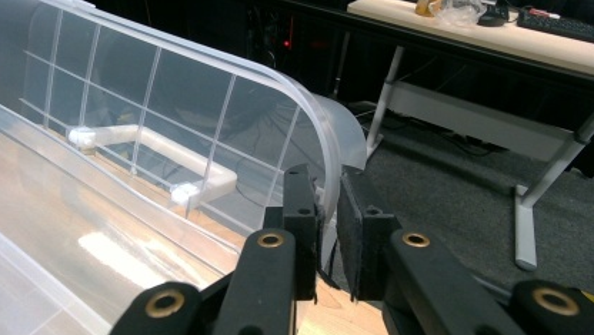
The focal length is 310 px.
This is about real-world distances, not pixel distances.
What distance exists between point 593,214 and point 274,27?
178.8 cm

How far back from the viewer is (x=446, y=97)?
1345 millimetres

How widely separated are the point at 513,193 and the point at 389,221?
1728mm

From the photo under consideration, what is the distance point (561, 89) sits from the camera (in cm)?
68.2

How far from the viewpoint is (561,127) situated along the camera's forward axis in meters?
1.292

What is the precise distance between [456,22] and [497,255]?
0.884 m

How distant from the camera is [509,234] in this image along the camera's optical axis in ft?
4.190

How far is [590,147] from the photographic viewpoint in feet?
5.052

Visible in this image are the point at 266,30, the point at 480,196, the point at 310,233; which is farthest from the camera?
the point at 266,30

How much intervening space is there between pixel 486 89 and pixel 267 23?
44.22 inches

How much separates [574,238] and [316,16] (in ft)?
4.573

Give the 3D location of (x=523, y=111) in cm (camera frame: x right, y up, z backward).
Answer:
(105.9, 26.0, -143.8)

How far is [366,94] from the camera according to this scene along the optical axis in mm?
1877

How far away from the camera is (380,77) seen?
1.766m

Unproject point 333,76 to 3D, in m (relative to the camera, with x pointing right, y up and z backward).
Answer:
(0.198, 0.498, -1.691)

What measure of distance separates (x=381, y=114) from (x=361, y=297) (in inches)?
58.40

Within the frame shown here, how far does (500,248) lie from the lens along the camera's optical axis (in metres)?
1.215

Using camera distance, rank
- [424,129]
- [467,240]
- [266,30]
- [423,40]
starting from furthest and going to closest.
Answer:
[424,129]
[266,30]
[467,240]
[423,40]

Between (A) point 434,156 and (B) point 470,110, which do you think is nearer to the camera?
(B) point 470,110

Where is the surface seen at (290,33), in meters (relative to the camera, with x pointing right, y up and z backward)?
(-0.037, 0.772, -1.784)

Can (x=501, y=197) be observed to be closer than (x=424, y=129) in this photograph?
Yes

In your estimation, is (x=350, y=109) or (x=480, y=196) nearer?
(x=480, y=196)

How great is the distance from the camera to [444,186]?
1.470m
